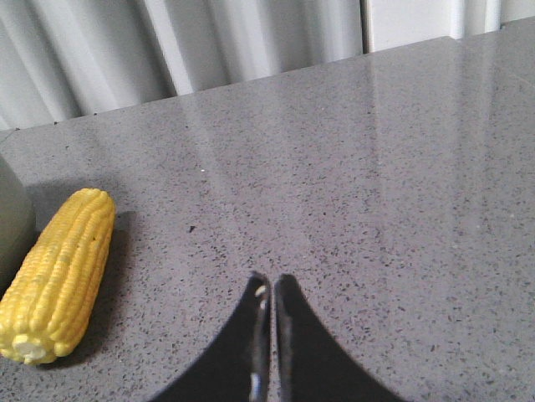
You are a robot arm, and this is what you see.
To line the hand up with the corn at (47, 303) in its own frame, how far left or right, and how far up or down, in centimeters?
13 cm to the left, 7 cm down.
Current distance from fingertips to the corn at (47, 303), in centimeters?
18 cm.
